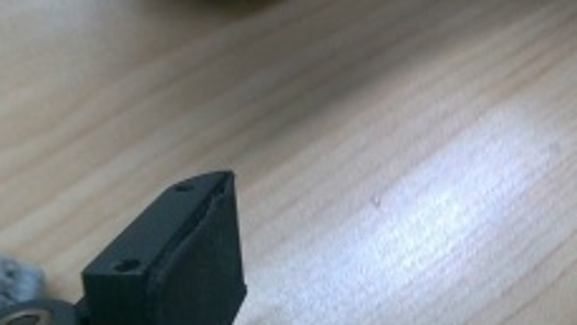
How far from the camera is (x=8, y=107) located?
16.2 cm

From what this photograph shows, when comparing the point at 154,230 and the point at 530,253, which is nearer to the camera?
the point at 154,230

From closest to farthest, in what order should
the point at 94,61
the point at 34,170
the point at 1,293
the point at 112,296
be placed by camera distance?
the point at 112,296 < the point at 1,293 < the point at 34,170 < the point at 94,61

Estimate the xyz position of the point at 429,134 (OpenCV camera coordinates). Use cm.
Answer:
(4.0, -0.8, 15.1)

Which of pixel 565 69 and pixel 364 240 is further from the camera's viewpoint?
pixel 565 69

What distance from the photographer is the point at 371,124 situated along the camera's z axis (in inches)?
6.06

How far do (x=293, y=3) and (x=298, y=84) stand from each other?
3.5 centimetres

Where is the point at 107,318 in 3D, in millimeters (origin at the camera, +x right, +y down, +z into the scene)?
(-23, 20, 73)

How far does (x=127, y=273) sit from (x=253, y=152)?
81 millimetres

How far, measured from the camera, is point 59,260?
13.4 centimetres

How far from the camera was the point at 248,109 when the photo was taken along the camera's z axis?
0.159 meters

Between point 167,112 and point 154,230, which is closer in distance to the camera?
point 154,230

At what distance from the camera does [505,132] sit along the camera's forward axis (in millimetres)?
150

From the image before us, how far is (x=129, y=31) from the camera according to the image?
0.584ft

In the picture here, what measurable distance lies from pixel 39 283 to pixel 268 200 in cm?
5.3

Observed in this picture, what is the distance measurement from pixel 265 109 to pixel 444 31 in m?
0.065

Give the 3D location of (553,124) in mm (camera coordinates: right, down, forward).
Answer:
(78, -12, 151)

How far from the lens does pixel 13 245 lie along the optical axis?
13.7 cm

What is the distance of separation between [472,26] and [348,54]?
43mm

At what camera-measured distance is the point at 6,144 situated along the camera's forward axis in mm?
155

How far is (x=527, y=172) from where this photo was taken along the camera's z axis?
142 millimetres

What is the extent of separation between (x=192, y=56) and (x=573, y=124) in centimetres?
11.4

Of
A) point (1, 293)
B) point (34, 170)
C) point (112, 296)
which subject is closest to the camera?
point (112, 296)
